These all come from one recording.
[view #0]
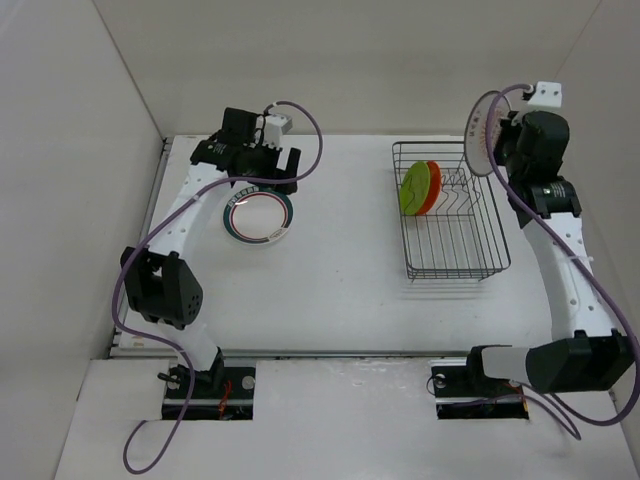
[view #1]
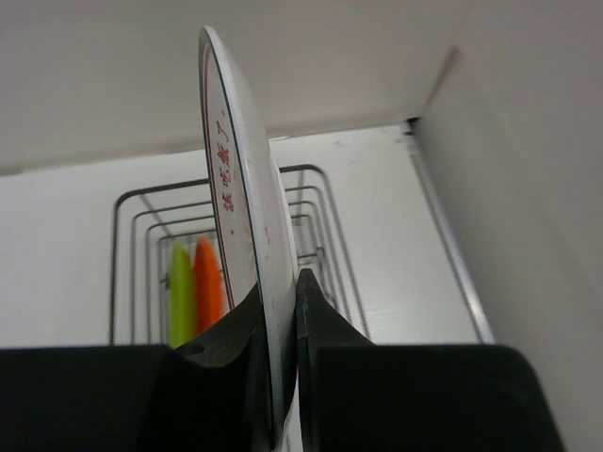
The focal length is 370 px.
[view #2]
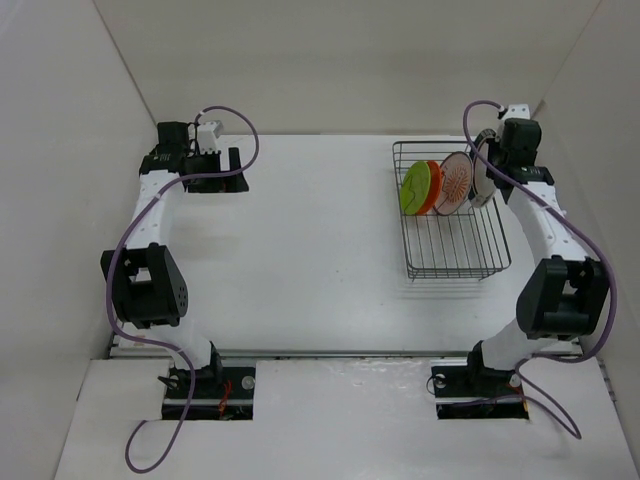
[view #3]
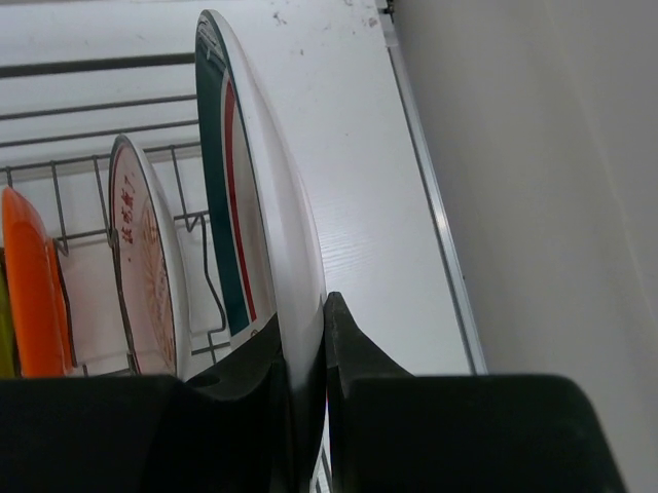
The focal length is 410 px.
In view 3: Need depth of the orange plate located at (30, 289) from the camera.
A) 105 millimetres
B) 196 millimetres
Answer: B
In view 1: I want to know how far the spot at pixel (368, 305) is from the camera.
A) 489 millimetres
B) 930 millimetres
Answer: A
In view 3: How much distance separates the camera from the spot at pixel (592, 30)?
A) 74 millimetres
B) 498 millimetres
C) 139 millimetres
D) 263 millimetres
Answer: D
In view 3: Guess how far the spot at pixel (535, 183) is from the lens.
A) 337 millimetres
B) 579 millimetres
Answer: A
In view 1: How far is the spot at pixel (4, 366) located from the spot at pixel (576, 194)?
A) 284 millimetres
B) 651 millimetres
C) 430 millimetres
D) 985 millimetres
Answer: C
